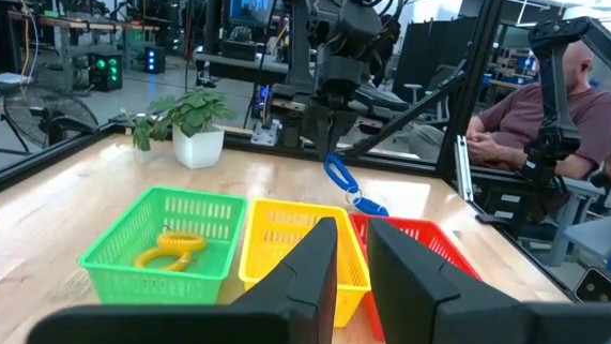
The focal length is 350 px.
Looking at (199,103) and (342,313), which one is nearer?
(342,313)

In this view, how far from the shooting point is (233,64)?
1.12m

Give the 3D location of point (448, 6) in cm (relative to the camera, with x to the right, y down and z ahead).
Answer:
(142.8, -164.1, 336.9)

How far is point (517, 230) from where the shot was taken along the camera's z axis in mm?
839

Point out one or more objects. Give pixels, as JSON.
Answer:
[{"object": "seated person", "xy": [537, 111]}]

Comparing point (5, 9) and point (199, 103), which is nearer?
point (199, 103)

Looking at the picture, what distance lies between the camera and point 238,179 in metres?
0.60

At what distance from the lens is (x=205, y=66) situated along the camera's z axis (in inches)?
45.80

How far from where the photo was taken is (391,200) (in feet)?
2.05

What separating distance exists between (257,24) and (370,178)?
0.73 m

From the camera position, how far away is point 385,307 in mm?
84

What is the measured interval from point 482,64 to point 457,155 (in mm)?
193

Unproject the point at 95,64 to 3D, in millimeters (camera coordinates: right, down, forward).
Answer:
(-2054, -1049, 3416)

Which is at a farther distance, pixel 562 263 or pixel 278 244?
pixel 562 263

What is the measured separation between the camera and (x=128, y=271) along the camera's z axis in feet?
0.89

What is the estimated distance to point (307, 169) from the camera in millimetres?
697

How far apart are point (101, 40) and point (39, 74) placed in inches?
26.06
